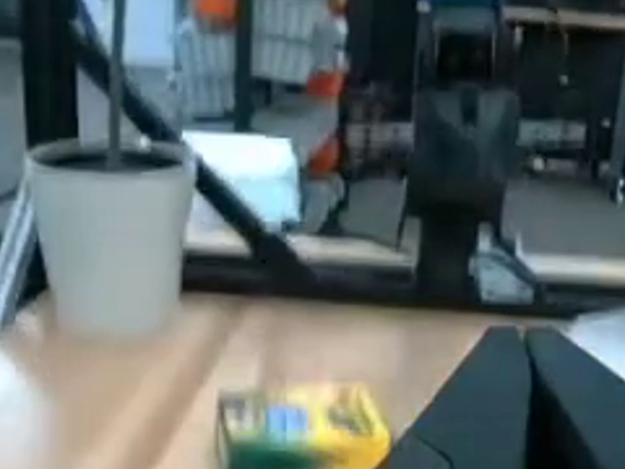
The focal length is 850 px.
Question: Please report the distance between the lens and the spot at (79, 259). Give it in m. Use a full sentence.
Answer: The distance from the camera to the spot at (79, 259) is 0.69 m.

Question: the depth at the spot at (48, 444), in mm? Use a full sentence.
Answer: Relative to the camera, the spot at (48, 444) sits at a depth of 562 mm.

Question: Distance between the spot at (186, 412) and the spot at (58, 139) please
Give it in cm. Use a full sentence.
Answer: A string stretched from the spot at (186, 412) to the spot at (58, 139) would measure 31 cm.

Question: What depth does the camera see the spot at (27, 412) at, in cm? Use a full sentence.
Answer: In this image, the depth of the spot at (27, 412) is roughly 60 cm.

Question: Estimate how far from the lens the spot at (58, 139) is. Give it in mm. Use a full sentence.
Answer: The camera is separated from the spot at (58, 139) by 782 mm.

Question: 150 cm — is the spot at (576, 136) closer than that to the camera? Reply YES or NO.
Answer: YES

